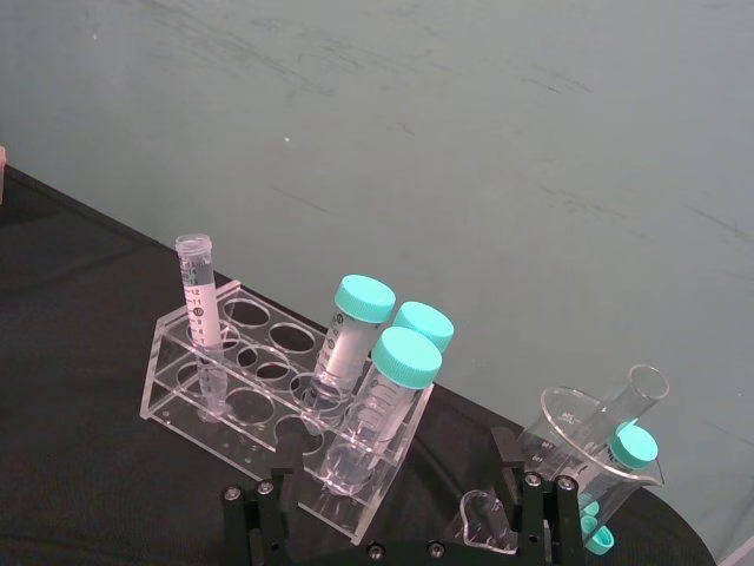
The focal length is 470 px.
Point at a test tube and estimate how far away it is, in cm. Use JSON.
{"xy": [192, 247], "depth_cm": 24.5}
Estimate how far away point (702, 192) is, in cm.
61.8
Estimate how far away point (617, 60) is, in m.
0.59
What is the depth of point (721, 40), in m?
0.56
